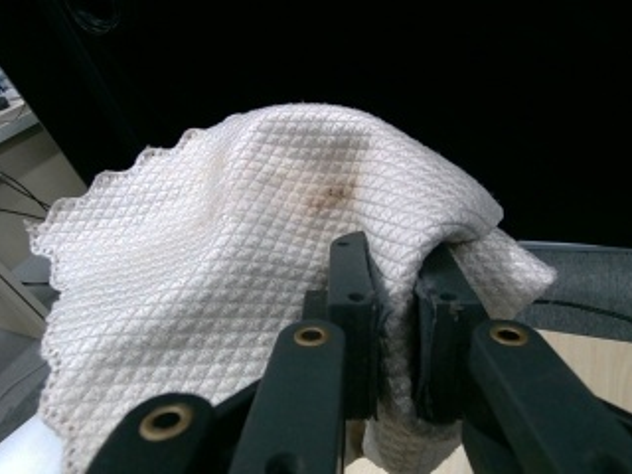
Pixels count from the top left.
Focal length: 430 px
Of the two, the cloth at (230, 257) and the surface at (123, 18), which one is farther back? the surface at (123, 18)
